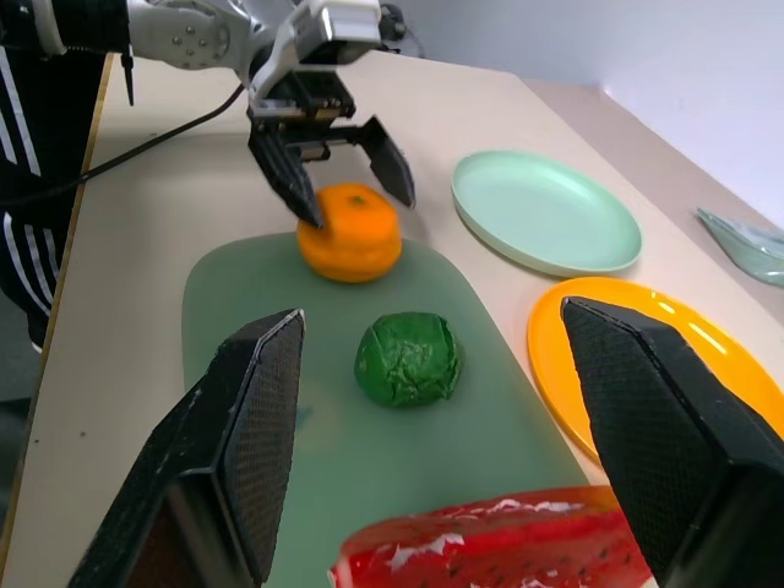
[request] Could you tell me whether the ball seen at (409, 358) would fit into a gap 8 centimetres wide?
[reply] yes
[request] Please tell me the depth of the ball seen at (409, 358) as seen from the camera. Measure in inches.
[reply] roughly 10.5 inches
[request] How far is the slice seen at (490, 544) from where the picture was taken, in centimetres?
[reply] roughly 17.3 centimetres
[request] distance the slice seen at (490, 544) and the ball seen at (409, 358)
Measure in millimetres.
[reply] roughly 111 millimetres
